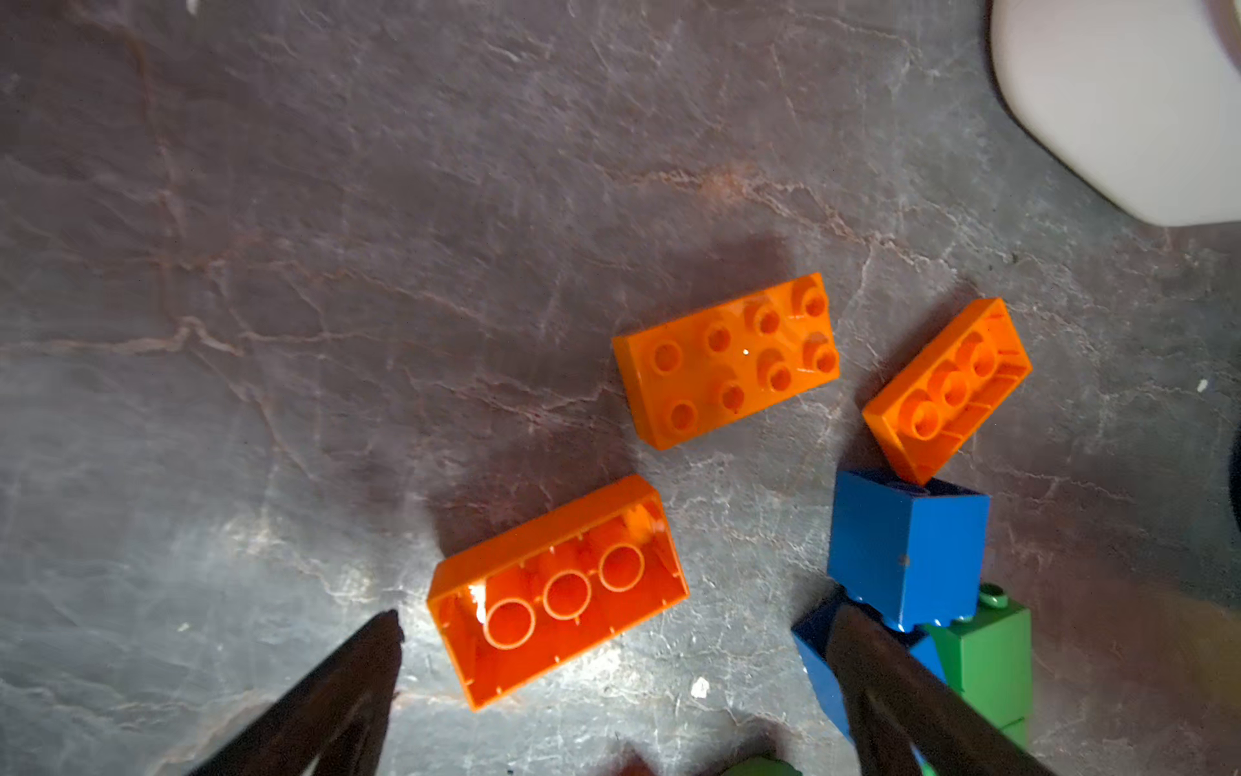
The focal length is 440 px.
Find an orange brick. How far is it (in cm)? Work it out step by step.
Pixel: (566, 580)
Opposite edges: (444, 642), (672, 539)
Size in pixels = √((672 - 444)² + (642 - 539)²) = 250 px
Physical size ≈ 6.4 cm
Depth = focal length × physical size / size in pixels = 440 × 6.4 / 250 = 11.3 cm
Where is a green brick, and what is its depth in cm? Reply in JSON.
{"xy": [984, 648], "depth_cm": 14.8}
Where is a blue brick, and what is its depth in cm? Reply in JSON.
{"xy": [907, 531], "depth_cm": 13.6}
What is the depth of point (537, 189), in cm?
12.7
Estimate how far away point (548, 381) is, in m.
0.133
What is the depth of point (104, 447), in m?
0.106
